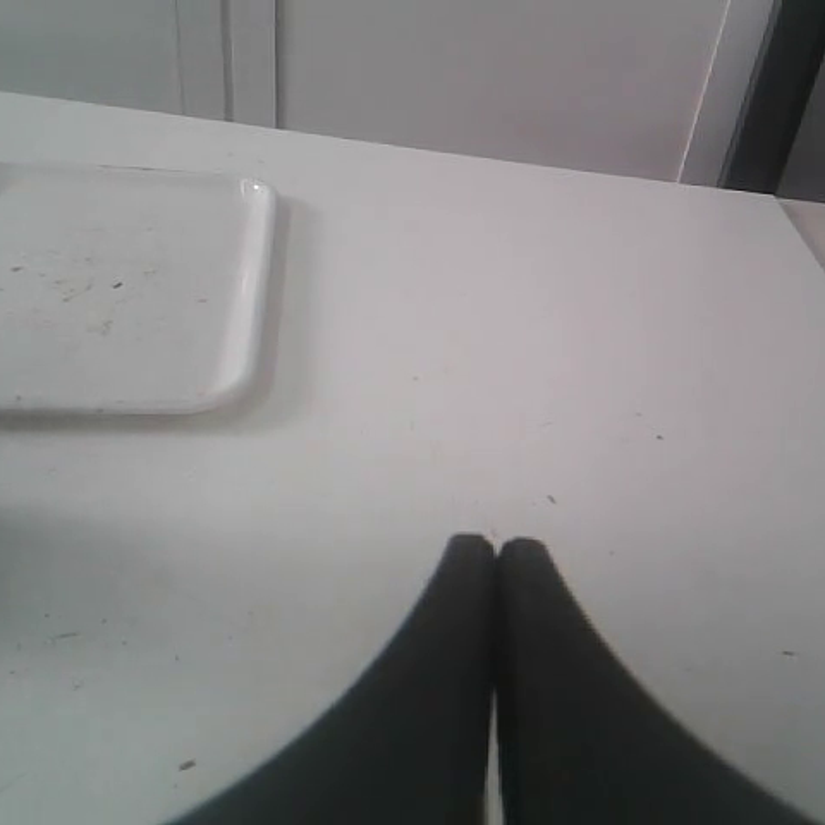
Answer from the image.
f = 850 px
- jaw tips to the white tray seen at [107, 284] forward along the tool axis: 0.366m
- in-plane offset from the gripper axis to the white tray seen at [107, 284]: left: 0.212m, down: 0.047m
